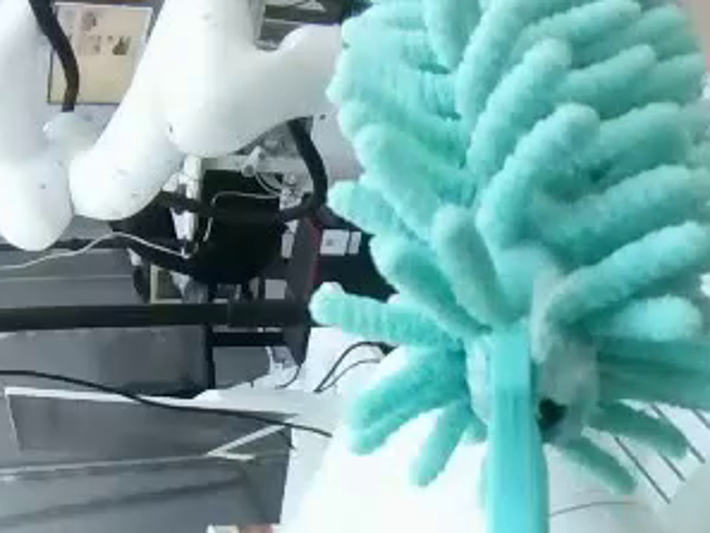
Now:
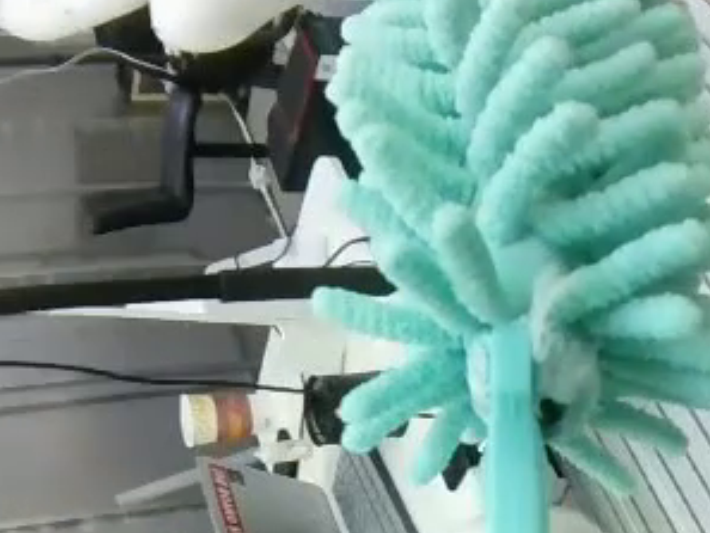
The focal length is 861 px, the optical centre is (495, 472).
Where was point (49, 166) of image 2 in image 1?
[74, 368]
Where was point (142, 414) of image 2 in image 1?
out of view
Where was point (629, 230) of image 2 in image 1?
moved
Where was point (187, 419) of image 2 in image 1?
out of view
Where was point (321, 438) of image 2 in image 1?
hidden
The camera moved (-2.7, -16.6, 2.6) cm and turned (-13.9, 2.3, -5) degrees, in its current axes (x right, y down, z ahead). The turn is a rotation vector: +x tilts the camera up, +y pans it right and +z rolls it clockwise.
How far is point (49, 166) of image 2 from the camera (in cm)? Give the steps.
In image 1: (74, 368)
Lens distortion: too large to triangulate
Estimated depth: about 372.7 cm
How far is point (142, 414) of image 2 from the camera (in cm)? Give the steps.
In image 1: out of view, so can't triangulate
Estimated depth: about 333.5 cm
